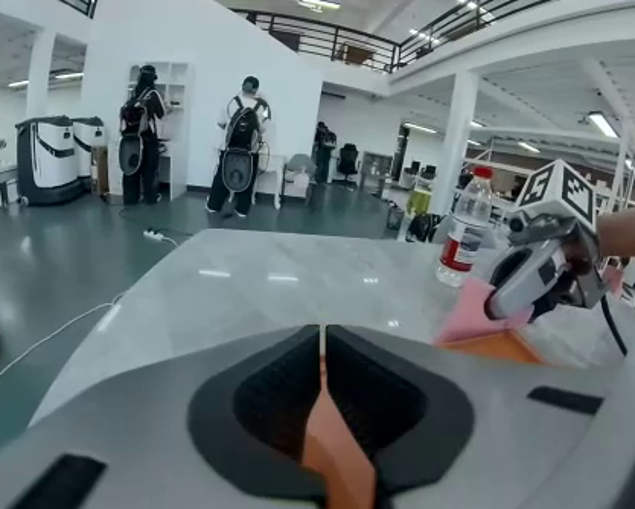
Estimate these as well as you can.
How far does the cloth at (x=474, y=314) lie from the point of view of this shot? 20 centimeters
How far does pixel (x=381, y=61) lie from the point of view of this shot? 385 centimeters
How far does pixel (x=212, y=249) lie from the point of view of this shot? 41 centimeters
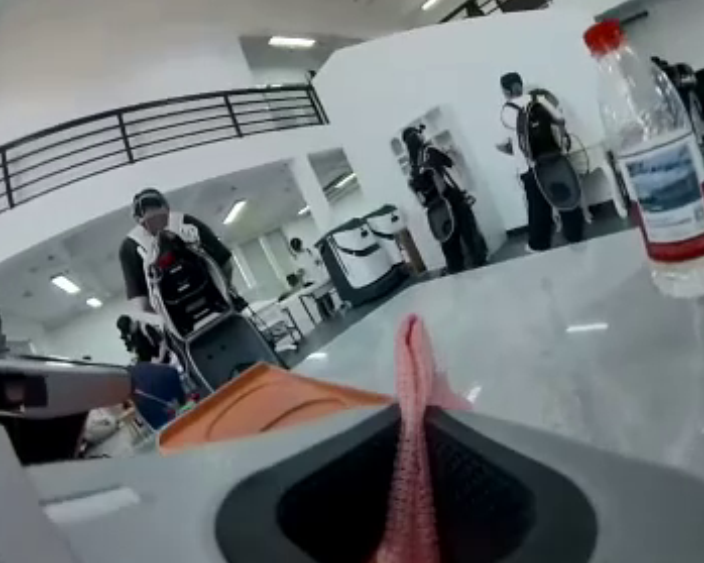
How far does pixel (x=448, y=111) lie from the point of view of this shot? 314 centimeters
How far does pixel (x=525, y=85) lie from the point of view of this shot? 245 centimeters
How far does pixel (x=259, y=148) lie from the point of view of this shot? 401 centimeters
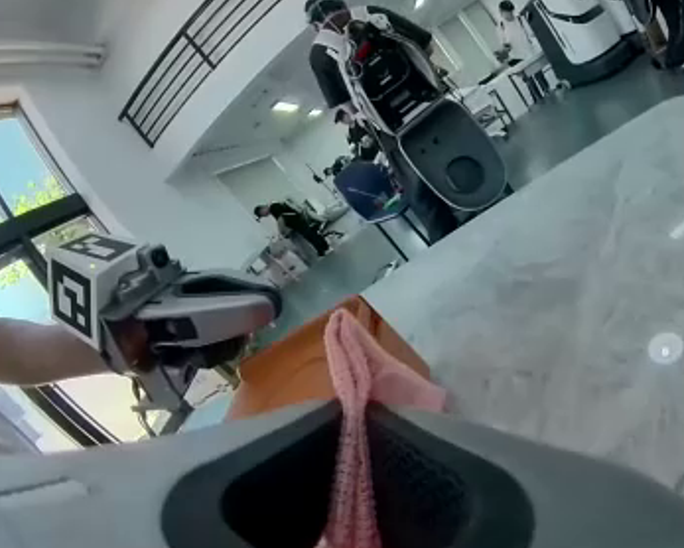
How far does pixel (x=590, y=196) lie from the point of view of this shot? 20 centimeters
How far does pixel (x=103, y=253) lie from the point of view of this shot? 22 centimeters
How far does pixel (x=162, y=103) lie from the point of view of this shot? 344 centimeters
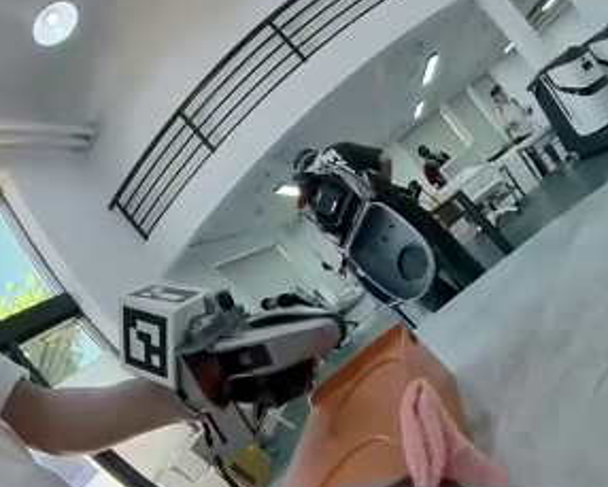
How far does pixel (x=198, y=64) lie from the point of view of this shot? 411 centimeters
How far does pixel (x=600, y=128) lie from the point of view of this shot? 221 centimeters
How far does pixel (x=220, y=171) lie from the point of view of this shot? 419 centimeters
